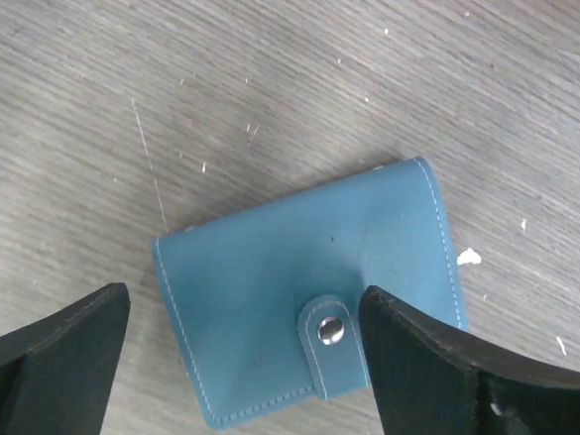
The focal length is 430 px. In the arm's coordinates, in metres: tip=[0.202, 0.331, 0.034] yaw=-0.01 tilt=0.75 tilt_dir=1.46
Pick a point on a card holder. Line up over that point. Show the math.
Card holder: pixel (267, 272)
Going straight down, the gripper lands at: (239, 295)
Offset right in the picture ≈ 0.010 m
Offset up in the picture ≈ 0.008 m
Picture right, in the arm's axes = (cos(yaw), sin(yaw)) = (cos(-0.01), sin(-0.01)) = (1.000, -0.010)
Picture up, in the arm's axes = (-sin(yaw), cos(yaw)) = (0.010, 1.000)
Move = offset right × picture right + offset up × picture up = 0.010 × (1.000, -0.010) + 0.008 × (0.010, 1.000) = (0.010, 0.008) m
New position = tip + move = (0.202, 0.331) + (0.010, 0.008) = (0.212, 0.339) m
Distance to move = √(0.010² + 0.008²) = 0.013 m
Already lined up (within 0.02 m)? 0.013 < 0.02, so yes
